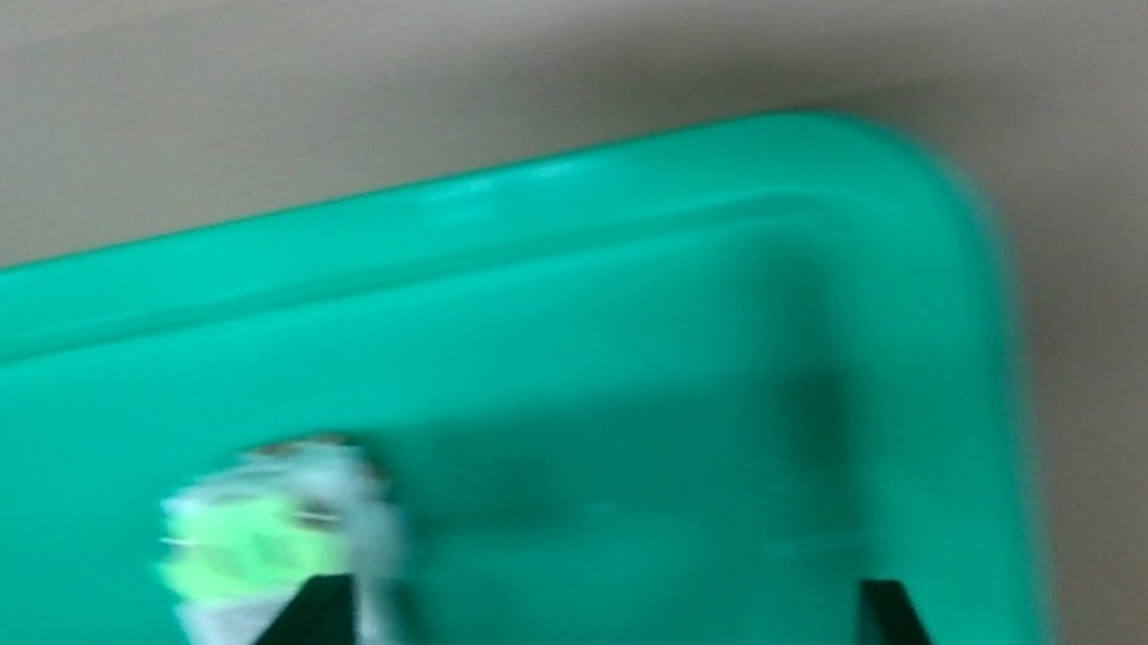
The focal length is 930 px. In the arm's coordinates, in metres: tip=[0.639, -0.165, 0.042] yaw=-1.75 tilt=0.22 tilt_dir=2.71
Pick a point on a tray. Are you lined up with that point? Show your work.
Tray: pixel (684, 392)
Spot straight below the gripper: (632, 465)
Gap right in the picture ≈ 0.012 m
Gap up in the picture ≈ 0.018 m
Picture right, in the arm's axes = (cos(yaw), sin(yaw)) = (cos(-1.75), sin(-1.75)) = (-0.178, -0.984)
Picture up, in the arm's axes = (-sin(yaw), cos(yaw)) = (0.984, -0.178)
Move = gap right × picture right + gap up × picture up = 0.012 × (-0.178, -0.984) + 0.018 × (0.984, -0.178) = (0.016, -0.015) m
Target = tip + move = (0.639, -0.165) + (0.016, -0.015) = (0.655, -0.180) m
Length of the move = √(0.016² + (-0.015)²) = 0.022 m
Lined up (within 0.02 m)? 0.022 ≥ 0.02, so no
